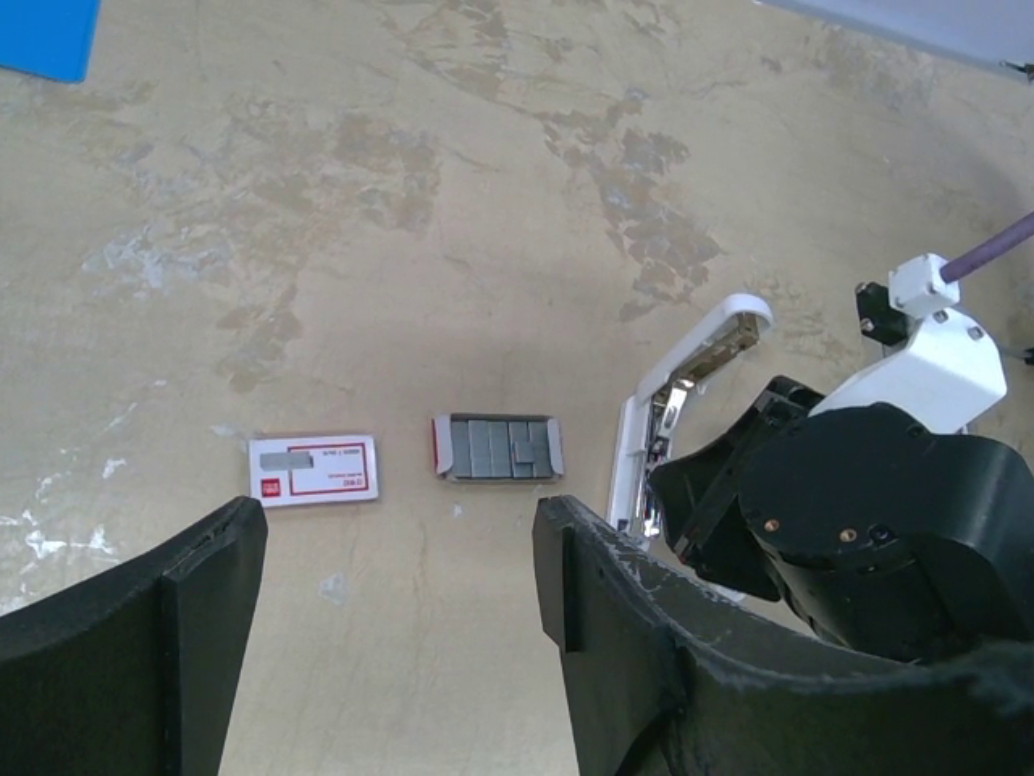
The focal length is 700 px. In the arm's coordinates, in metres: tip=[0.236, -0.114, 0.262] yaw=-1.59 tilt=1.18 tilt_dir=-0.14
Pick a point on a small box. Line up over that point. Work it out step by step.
Small box: pixel (307, 469)
Going straight down, the gripper lands at: (296, 585)
Gap right in the image ≈ 0.000 m
Gap up in the image ≈ 0.060 m
Image right, in the arm's axes = (cos(yaw), sin(yaw)) = (cos(-1.59), sin(-1.59)) = (-0.019, -1.000)
Image up, in the arm's axes = (-sin(yaw), cos(yaw)) = (1.000, -0.019)
Move = gap right · image right + gap up · image up = 0.000 · (-0.019, -1.000) + 0.060 · (1.000, -0.019) = (0.060, -0.001) m
Target = tip + move = (0.236, -0.114) + (0.060, -0.001) = (0.296, -0.115) m
Distance to move = √(0.060² + (-0.001)²) = 0.060 m
Lined up already (within 0.02 m)? 0.060 ≥ 0.02, so no
